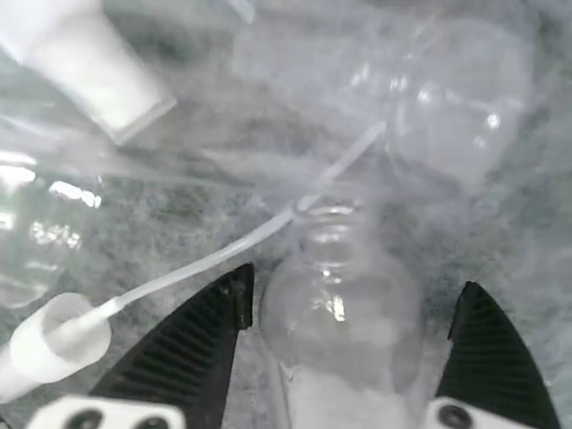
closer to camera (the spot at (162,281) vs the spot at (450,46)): the spot at (450,46)
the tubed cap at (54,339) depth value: 11.5cm
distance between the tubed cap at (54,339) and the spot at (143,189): 5.0cm
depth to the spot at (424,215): 11.2cm
